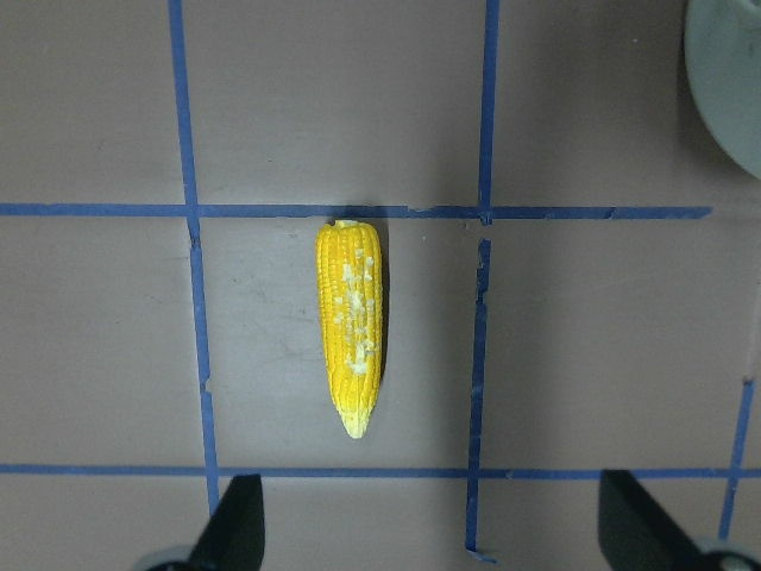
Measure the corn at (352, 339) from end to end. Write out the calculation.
Real size ≈ 18.4 cm
Endpoints: (346, 220), (358, 438)
Size in pixels = √((358 − 346)² + (438 − 220)²) = 218 px
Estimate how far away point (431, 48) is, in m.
0.416
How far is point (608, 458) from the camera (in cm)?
50.0
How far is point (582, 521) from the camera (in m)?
0.516
